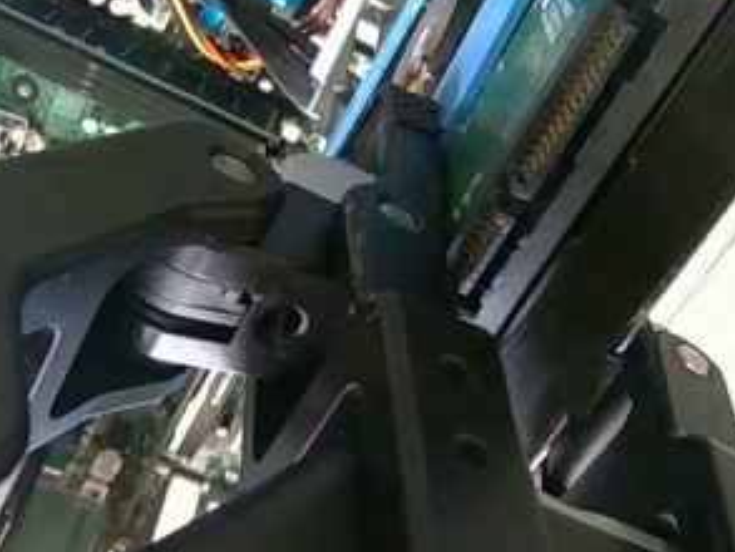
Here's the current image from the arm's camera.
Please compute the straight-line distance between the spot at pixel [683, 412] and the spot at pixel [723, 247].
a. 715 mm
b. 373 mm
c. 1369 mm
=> b.
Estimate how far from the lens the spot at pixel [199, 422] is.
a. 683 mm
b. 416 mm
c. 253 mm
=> b.
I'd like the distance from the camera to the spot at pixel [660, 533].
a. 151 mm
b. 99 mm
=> b.
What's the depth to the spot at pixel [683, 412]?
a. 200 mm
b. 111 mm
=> b.
